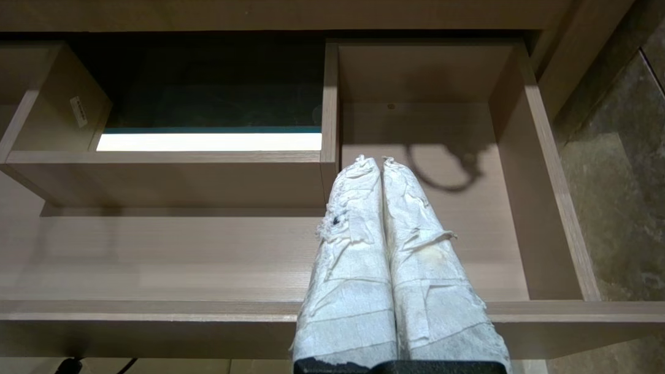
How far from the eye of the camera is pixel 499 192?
21.59 inches

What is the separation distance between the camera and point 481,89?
0.605 metres

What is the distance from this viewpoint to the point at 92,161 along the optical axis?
465 mm

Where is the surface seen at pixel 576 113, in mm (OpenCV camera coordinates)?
(364, -109, 572)

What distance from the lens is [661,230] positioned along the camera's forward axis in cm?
42.1

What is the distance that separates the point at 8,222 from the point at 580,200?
819 millimetres

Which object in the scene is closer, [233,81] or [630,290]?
[630,290]

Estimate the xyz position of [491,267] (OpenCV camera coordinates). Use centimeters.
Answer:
(20.4, 10.2, 49.5)

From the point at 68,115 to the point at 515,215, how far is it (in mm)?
642

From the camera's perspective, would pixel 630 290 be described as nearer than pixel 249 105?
Yes

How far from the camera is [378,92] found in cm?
61.7

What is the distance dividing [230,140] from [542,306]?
0.510m

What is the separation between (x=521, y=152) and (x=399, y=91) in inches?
8.16

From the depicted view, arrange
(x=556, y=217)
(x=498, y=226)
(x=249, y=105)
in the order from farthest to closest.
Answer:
(x=249, y=105), (x=498, y=226), (x=556, y=217)

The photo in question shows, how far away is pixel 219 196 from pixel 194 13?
0.737 feet

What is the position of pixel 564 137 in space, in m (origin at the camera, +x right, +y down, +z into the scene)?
(0.365, -0.079, 0.607)

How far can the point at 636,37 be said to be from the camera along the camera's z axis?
451 mm

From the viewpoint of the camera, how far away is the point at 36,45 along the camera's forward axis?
55.7 cm

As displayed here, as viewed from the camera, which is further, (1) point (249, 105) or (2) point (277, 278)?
(1) point (249, 105)

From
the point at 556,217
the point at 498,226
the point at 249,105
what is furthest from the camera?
the point at 249,105

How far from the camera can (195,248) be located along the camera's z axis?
0.528 metres

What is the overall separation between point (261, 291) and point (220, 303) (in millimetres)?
188

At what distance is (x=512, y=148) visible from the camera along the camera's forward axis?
0.535m
